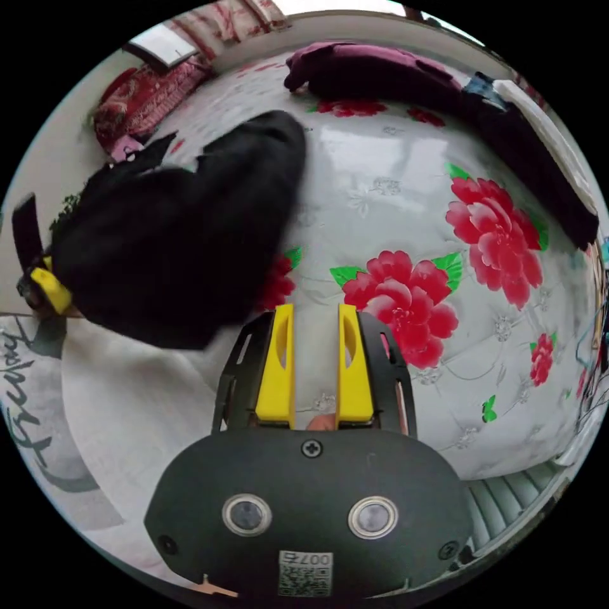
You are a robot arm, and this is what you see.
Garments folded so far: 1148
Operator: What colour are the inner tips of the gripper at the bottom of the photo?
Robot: The inner tips of the gripper are yellow.
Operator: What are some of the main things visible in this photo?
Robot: Gripper, dark cloth, floral-patterned surface, folded fabrics
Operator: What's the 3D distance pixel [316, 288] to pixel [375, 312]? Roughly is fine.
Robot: 9 centimetres
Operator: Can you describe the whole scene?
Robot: A fisheye view looks past a gripper onto a broad, pale, shiny surface printed with large flowers and green leaves. A piece of black fabric is held up on the left, and more dark fabric items lie along the far side and the right. Beyond the far edge there is a light-coloured wall and some patterned fabric.
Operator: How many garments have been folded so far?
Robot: 1148 garments
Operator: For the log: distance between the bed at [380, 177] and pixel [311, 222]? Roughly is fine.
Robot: 15 centimetres
